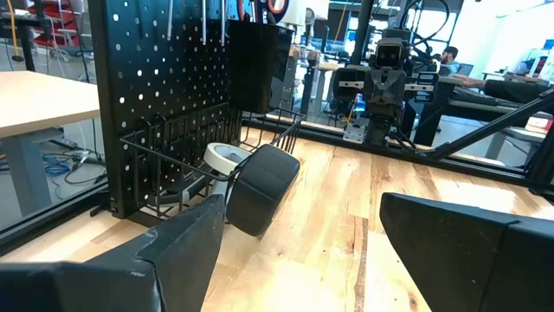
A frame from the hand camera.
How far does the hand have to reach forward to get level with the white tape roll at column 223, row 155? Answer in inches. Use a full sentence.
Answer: The forward distance from the fingertips along the gripper's pointing direction to the white tape roll at column 223, row 155 is 12 in.
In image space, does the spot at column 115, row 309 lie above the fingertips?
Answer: No.
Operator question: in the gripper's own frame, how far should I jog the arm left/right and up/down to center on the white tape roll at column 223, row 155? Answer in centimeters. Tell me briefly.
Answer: You'd move 9 cm to the left and 8 cm down.
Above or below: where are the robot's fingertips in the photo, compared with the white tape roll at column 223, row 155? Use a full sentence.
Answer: The robot's fingertips appear below the white tape roll at column 223, row 155 in the photo.
